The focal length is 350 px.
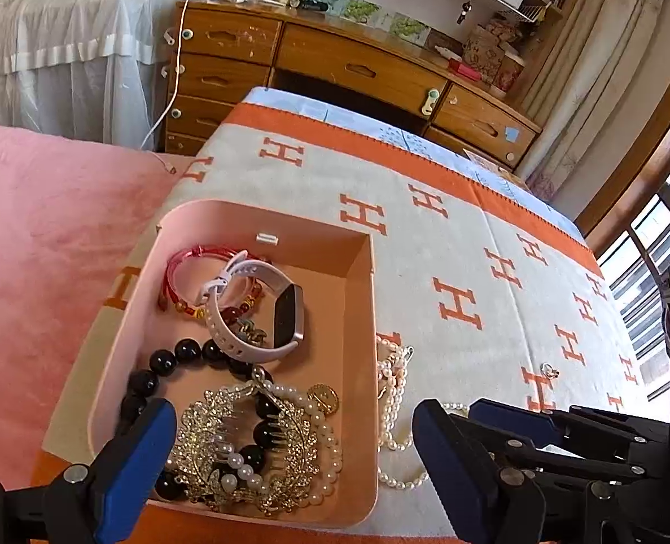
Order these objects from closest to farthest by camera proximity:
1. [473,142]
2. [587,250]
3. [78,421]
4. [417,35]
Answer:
[78,421], [587,250], [473,142], [417,35]

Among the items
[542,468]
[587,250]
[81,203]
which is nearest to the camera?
[542,468]

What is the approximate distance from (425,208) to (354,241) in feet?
0.579

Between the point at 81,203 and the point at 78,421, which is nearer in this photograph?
the point at 78,421

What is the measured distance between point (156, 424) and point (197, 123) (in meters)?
1.186

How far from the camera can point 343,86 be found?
932 millimetres

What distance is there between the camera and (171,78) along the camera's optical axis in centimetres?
90.8

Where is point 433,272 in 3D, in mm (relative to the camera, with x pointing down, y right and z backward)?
(-1, 91, -310)

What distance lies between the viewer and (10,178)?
370 mm

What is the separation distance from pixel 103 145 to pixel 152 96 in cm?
67.0

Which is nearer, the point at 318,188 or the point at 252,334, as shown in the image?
the point at 252,334

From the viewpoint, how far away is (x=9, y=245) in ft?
1.002

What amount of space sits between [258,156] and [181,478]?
0.994 ft

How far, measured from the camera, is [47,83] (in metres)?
0.770

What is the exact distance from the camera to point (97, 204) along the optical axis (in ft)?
1.293

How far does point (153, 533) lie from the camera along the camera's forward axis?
0.115 meters

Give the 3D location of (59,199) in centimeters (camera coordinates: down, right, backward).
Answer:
(-12.0, -38.8, -37.8)

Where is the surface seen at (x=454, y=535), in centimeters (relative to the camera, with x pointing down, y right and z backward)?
(15.9, 8.2, -16.1)

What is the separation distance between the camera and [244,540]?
13.0 cm

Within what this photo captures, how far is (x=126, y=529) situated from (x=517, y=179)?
1116 millimetres

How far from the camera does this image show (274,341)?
0.201m

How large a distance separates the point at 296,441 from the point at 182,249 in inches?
5.72

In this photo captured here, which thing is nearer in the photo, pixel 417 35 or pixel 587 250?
pixel 587 250
